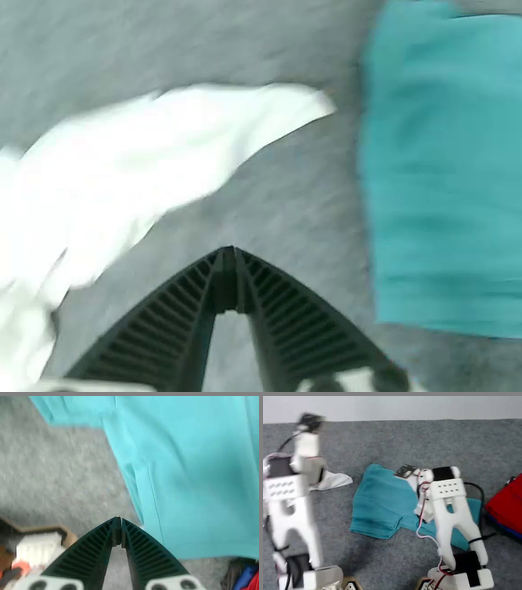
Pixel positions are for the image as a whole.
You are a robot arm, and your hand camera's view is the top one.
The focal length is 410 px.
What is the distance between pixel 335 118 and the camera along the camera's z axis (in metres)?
0.277

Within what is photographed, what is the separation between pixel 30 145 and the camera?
306 mm

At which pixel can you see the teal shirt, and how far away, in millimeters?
[449, 170], 268 millimeters

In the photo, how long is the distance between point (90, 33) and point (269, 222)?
19.0 cm

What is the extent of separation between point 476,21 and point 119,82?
0.805 ft

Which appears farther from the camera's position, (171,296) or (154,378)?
(171,296)

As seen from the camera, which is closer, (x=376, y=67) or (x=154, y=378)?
(x=154, y=378)

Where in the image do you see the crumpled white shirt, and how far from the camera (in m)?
(149, 170), 0.239 m

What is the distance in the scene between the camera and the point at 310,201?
0.281 metres

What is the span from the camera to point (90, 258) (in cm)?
29.3

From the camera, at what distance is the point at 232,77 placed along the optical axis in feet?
0.938

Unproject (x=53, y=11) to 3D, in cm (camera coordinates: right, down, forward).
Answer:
(-15.4, -13.7, 30.1)

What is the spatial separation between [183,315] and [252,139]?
0.188 meters

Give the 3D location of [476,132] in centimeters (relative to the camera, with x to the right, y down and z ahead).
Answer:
(13.9, -4.1, 26.6)

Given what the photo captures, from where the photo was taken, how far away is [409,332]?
0.273 metres

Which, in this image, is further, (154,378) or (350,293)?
(350,293)

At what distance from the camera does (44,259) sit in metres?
0.271

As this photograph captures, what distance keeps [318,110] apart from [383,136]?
0.153 ft

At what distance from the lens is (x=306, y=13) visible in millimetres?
279
